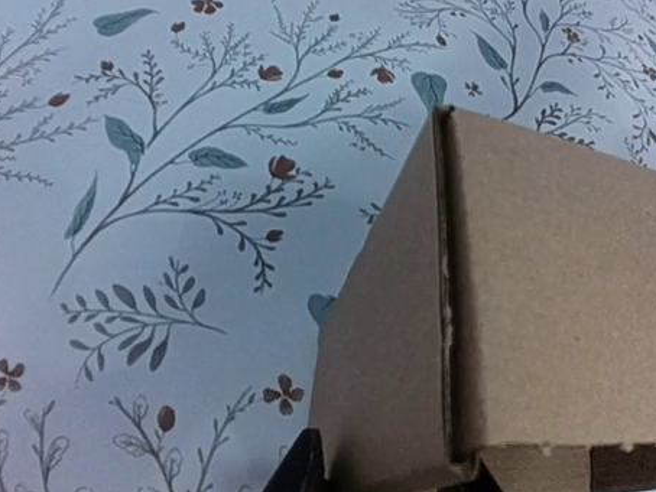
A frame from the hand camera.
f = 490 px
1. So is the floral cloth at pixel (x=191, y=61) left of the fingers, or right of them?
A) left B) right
A
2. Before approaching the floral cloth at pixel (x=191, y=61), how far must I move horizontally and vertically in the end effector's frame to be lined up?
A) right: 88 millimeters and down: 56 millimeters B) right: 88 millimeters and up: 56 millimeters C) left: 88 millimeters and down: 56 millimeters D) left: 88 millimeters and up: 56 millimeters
D
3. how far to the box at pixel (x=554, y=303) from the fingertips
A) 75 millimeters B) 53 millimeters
B
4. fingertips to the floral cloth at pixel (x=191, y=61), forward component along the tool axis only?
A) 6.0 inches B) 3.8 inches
A
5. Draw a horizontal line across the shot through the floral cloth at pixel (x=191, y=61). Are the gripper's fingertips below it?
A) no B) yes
B
